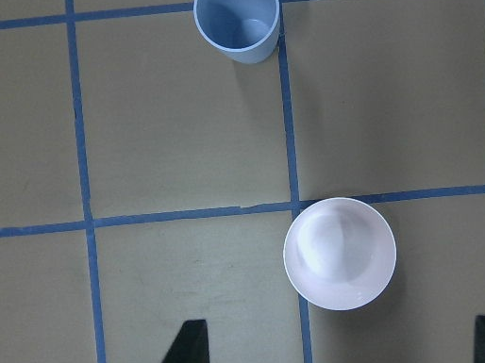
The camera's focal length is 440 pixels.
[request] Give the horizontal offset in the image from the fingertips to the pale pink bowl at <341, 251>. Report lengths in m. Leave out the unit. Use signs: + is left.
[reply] -0.027
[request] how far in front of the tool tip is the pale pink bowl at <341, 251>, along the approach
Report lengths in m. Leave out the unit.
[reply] 0.337
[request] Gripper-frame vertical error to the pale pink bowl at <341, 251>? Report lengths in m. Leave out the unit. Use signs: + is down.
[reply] 0.074
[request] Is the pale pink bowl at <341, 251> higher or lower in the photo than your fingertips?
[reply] higher
